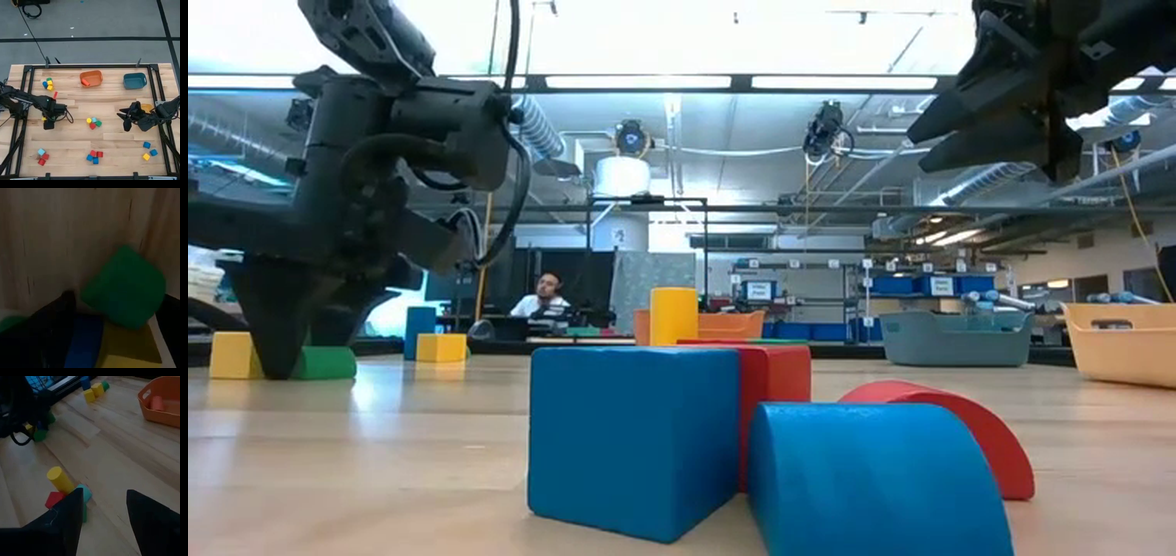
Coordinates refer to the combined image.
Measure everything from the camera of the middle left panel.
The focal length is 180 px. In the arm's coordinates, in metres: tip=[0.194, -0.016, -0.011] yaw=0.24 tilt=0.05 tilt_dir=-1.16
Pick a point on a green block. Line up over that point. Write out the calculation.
Green block: pixel (123, 286)
Where the gripper would land: (118, 301)
Offset right in the image: about 0.000 m
Offset up in the image: about 0.021 m
Image right, in the arm's axes = (cos(yaw), sin(yaw)) = (cos(0.24), sin(0.24)) = (0.971, 0.238)
Image up, in the arm's axes = (-sin(yaw), cos(yaw)) = (-0.238, 0.971)
Move = offset right * image right + offset up * image up = 0.000 * (0.971, 0.238) + 0.021 * (-0.238, 0.971) = (-0.005, 0.020) m
New position = tip + move = (0.194, -0.016) + (-0.005, 0.020) = (0.189, 0.004) m
Distance to move = sqrt((-0.005)^2 + 0.020^2) = 0.021 m
Already lined up (within 0.02 m)? 0.021 >= 0.02, so no
